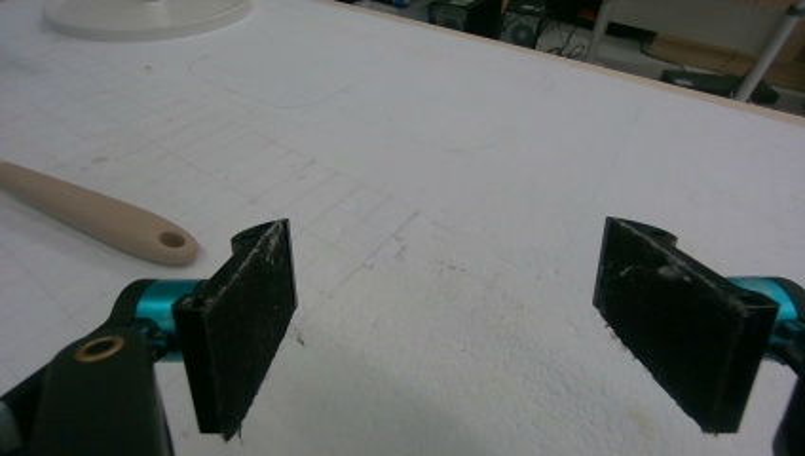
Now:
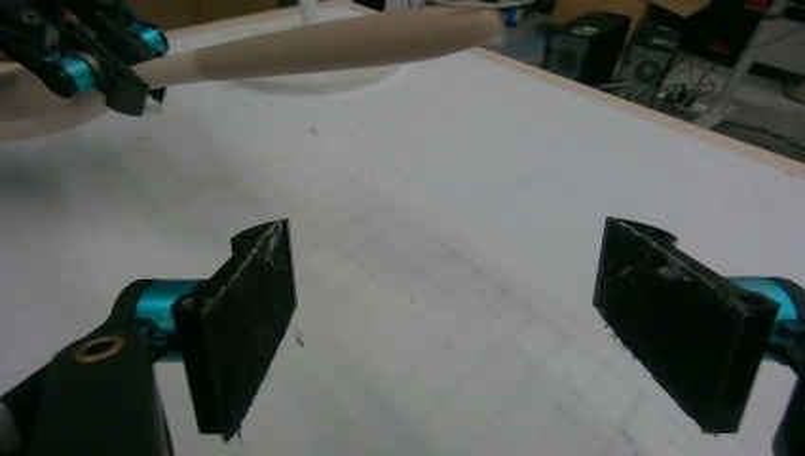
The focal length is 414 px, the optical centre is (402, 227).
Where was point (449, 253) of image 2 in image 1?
[268, 142]
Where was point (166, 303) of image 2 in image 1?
on the gripper
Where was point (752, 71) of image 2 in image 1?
[611, 32]
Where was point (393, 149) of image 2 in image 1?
[229, 75]
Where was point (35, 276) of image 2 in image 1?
out of view
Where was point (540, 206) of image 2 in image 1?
[359, 102]
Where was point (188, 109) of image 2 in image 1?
[6, 59]
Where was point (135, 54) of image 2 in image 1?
moved
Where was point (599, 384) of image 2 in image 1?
[386, 212]
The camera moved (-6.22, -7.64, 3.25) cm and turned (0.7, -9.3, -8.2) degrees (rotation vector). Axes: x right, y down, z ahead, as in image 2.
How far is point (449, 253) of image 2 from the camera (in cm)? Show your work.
Match in image 1: (268, 142)
Lens distortion: small
With the camera's turn undone = (268, 142) rotated by (-0.7, 9.3, 8.2) degrees = (352, 137)
Parallax in y = 137 - 253 = -116 px
Pixels from centre = 137 - 227 = -90 px
Depth = (focal length * move down - pixels from centre * move ahead) / parallax = (414 * (-7.64) - (-90) * 3.25) / (-116) = (-3162.96 - (-292.5)) / (-116) = -2870.46 / (-116) = 24.7 cm
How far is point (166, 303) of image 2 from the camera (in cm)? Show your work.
Match in image 1: it moves with the camera, so can't triangulate
Depth by eye ~ 7.3 cm
